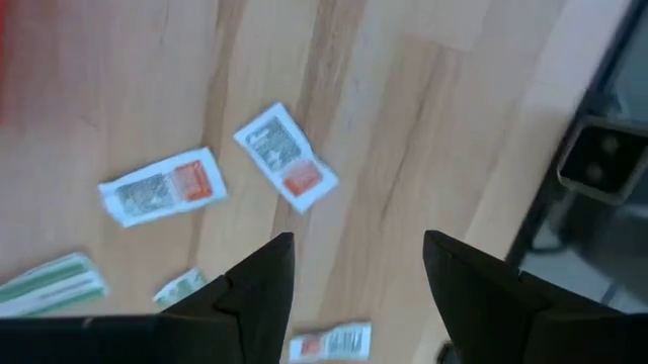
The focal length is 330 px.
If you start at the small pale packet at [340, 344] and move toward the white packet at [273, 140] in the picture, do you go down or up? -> up
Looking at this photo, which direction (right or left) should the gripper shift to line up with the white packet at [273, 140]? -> left
